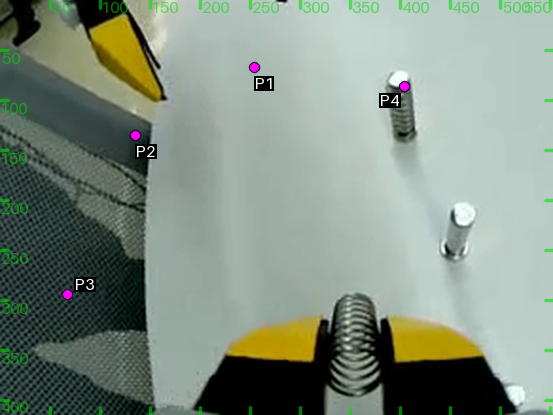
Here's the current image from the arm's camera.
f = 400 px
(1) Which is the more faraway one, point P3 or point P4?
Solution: Point P3
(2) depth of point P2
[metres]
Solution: 0.336 m
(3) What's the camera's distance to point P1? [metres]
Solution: 0.326 m
